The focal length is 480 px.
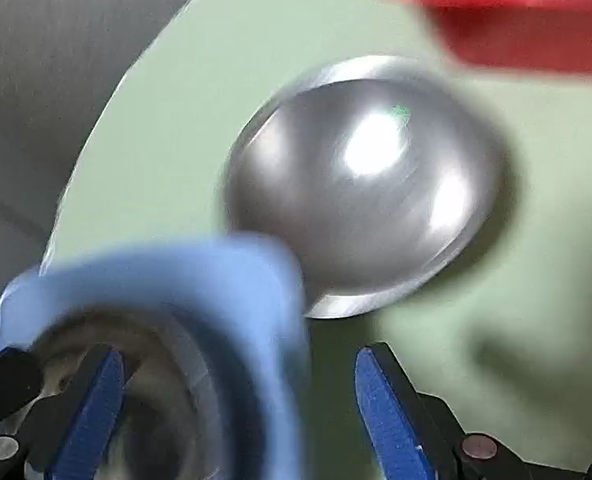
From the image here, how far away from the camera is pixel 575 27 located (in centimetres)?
18.1

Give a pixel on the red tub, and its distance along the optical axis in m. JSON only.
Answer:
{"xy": [576, 26], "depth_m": 0.180}

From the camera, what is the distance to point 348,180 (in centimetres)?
25.4

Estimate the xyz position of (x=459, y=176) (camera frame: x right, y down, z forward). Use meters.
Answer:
(0.080, -0.031, 0.228)

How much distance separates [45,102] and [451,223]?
4.446ft

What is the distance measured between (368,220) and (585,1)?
0.480 feet

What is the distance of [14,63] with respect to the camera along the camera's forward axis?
1.11 metres

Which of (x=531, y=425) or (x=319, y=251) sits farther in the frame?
(x=319, y=251)

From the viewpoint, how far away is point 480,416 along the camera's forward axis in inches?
7.33

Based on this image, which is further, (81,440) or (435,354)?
(435,354)

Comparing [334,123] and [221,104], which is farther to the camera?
[221,104]

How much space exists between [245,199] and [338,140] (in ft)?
0.20

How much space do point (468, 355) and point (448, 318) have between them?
0.063 feet

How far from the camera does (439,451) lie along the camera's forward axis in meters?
0.08

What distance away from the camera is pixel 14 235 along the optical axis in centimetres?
117.0

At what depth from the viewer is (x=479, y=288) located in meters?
0.21

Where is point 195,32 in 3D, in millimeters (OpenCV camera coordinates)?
(-80, -170, 367)

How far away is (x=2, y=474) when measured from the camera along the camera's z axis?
6.2 cm
